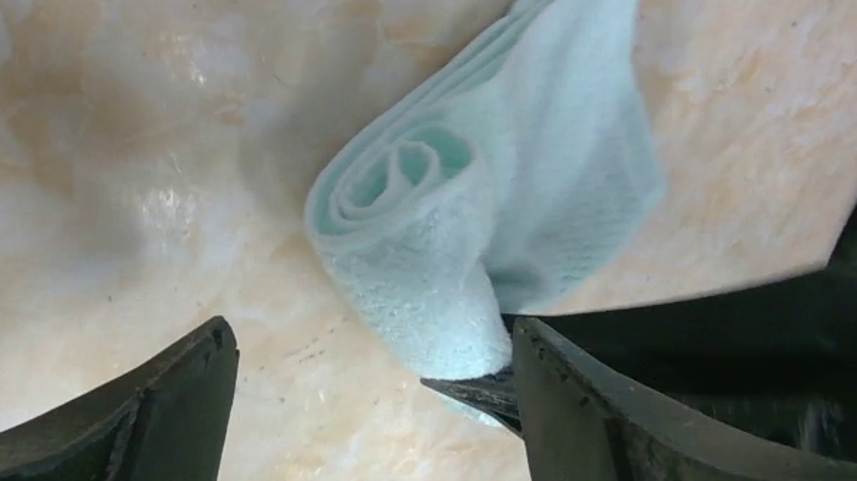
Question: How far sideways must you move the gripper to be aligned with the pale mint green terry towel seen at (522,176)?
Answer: 0.05 metres right

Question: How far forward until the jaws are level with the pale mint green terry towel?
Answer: around 0.07 metres

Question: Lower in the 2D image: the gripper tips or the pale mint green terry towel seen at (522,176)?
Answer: the gripper tips

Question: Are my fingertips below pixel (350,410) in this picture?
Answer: no

